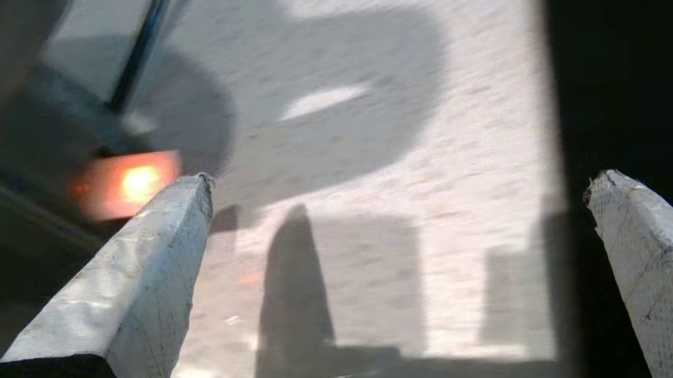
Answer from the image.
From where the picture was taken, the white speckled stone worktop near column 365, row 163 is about 6.7 inches away.
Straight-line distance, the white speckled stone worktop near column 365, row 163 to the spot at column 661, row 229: 3.7 inches.
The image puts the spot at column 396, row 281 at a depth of 5.9 inches.
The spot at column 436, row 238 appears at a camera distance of 6.0 inches.
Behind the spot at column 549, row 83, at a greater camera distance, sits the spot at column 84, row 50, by 2.5 inches.
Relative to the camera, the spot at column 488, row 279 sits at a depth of 5.6 inches.
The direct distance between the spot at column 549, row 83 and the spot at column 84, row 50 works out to 7.8 inches.
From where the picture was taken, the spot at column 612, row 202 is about 4.6 inches away.
